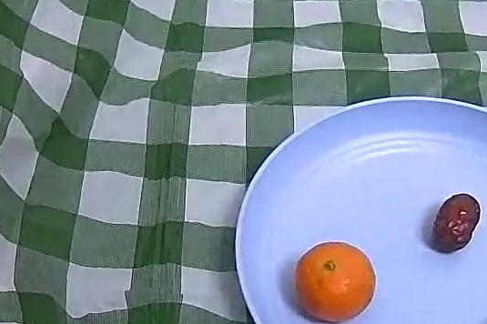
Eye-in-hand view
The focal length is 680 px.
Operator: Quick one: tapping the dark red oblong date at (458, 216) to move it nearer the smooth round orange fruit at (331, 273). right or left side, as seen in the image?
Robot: right
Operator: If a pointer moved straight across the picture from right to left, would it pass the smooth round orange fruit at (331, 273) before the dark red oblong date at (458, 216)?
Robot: no
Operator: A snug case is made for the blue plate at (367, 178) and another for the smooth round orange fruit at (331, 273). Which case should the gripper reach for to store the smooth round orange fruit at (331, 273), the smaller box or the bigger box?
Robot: the smaller box
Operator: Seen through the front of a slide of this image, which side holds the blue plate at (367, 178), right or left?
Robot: right
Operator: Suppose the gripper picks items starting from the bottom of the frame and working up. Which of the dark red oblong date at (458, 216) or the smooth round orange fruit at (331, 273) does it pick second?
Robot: the dark red oblong date
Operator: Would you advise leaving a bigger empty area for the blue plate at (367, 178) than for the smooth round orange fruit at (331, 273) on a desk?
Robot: yes
